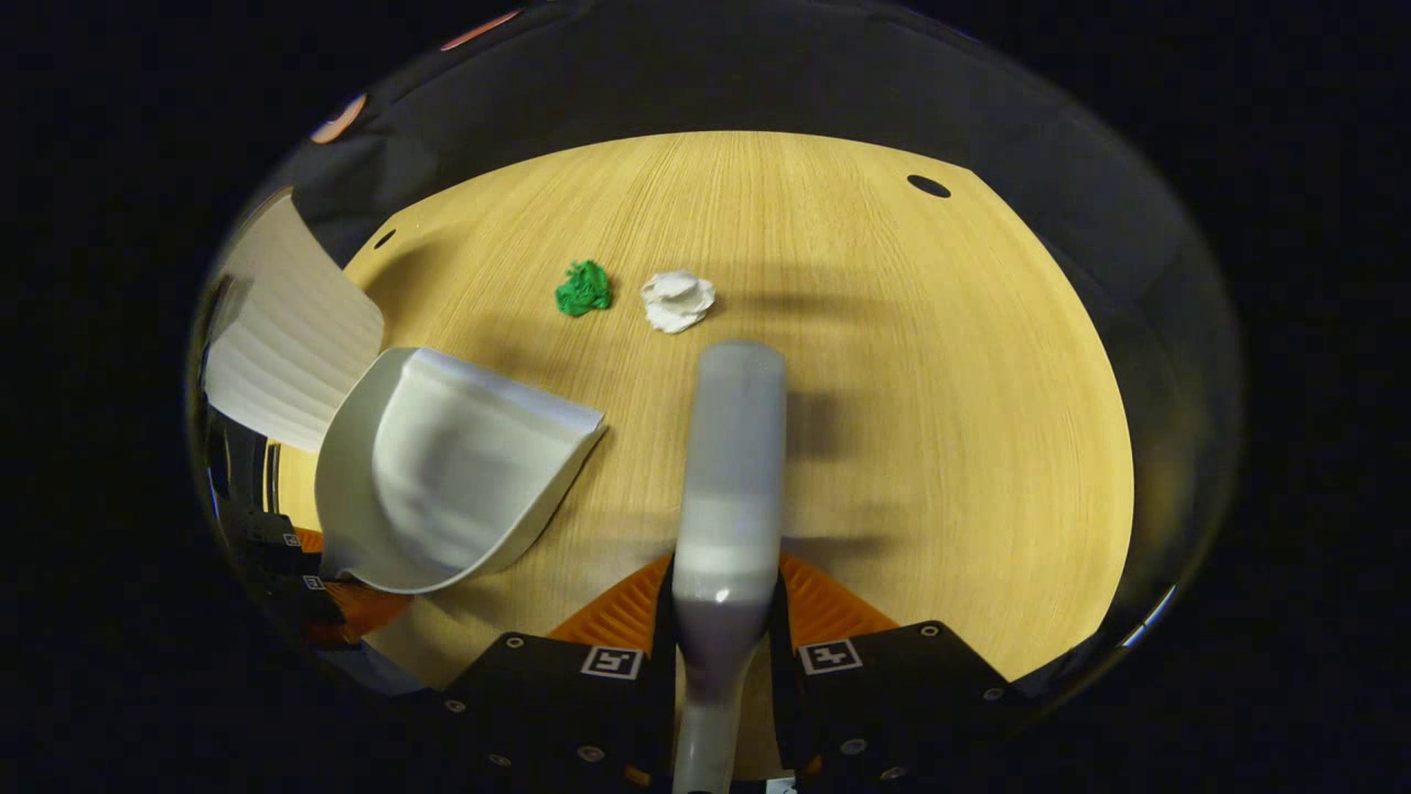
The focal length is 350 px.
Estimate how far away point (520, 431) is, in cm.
19.3
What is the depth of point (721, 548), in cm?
11.2
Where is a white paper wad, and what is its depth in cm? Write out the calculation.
Pixel: (677, 300)
Edges: (644, 306), (715, 296)
Span in pixels = sqrt((715 - 644)^2 + (306 - 296)^2) = 72 px
True span: about 4.4 cm
Depth = focal length * true span / span in pixels = 350 * 4.4 / 72 = 21.4 cm
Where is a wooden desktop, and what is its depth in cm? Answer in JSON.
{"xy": [937, 386], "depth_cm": 19.5}
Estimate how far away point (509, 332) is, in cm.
23.4
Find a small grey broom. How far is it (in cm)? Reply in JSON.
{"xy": [733, 463], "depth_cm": 12.4}
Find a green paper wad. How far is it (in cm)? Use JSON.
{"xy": [582, 288], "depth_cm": 21.6}
